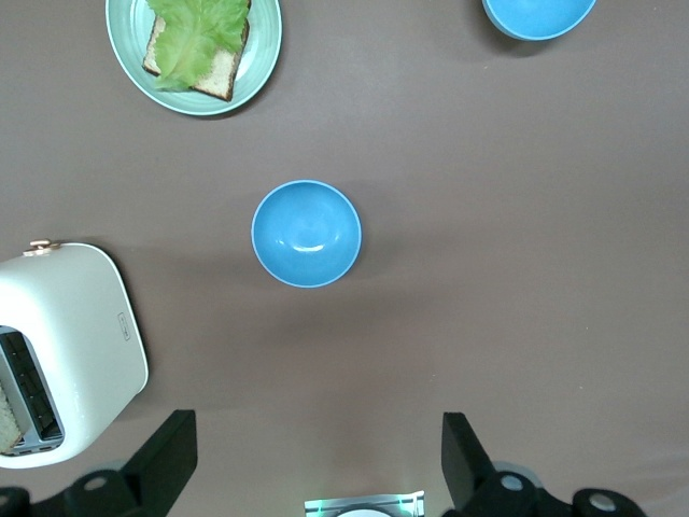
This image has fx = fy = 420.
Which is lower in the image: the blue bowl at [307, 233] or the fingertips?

the fingertips

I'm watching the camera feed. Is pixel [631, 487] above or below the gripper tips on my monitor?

below

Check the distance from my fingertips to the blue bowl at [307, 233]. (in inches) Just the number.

15.8

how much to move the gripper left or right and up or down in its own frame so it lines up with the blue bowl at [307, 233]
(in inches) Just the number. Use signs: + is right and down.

[-1.7, -2.7]

